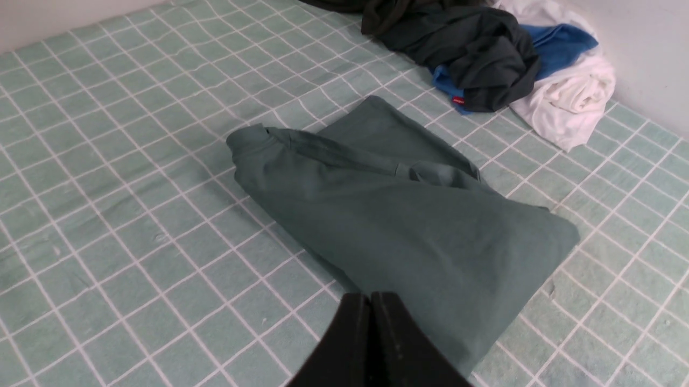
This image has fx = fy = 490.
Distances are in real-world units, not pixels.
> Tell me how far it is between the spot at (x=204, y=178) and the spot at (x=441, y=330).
approx. 31.5 cm
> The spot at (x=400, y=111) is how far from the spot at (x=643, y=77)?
approx. 34.9 cm
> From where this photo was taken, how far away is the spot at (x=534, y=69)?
approx. 66.9 cm
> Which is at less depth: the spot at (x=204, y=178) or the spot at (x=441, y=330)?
the spot at (x=441, y=330)
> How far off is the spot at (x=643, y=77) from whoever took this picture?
approx. 69.0 cm
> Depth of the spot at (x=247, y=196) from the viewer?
approx. 54.7 cm
